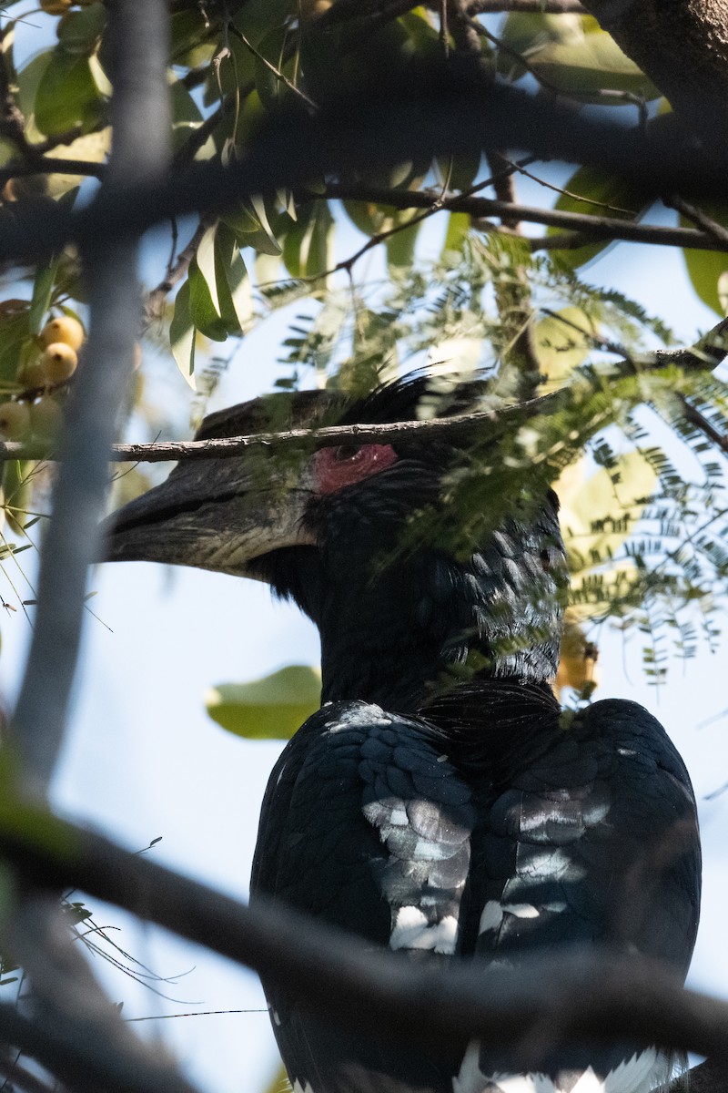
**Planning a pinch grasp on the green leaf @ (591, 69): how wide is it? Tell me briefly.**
Probably around 0.034 meters.

